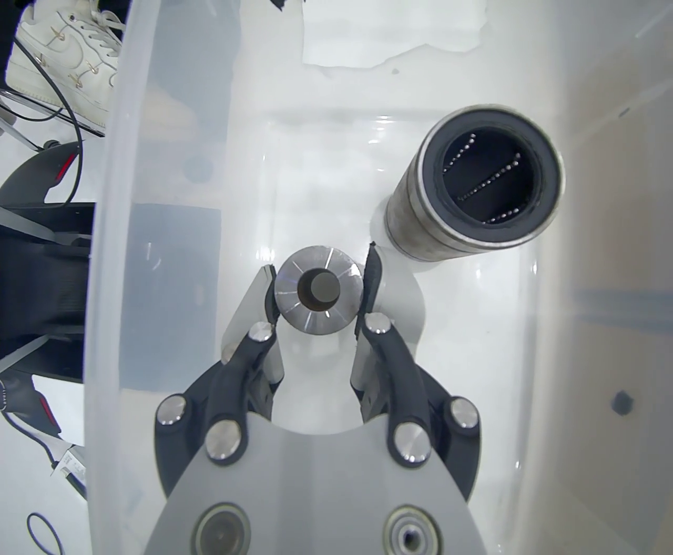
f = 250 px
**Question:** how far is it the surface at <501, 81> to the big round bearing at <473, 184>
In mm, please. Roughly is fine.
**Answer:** 101

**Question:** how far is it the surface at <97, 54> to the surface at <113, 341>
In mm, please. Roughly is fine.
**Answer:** 353

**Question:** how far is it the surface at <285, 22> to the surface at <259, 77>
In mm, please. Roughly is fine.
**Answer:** 49

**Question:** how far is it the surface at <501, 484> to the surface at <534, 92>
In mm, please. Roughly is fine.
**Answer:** 246

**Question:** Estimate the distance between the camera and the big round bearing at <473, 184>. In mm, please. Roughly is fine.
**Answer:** 112

